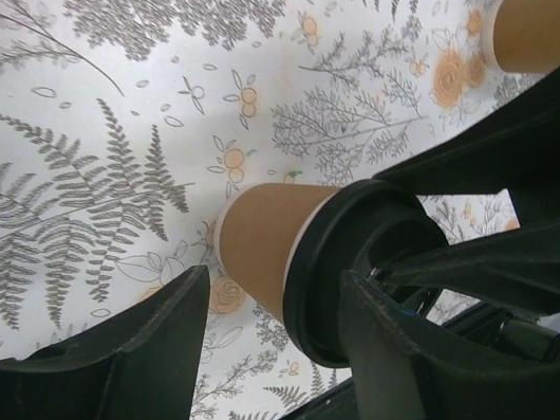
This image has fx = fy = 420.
**Tell me which way, left or right, the TCP should go for the cup seen at <537, 28>. Answer in JSON.**
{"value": "right"}

**How much further along its pointing direction must the tool tip go to reach the level of the cup seen at <537, 28>? Use inches. Answer in JSON.**
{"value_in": 9.5}

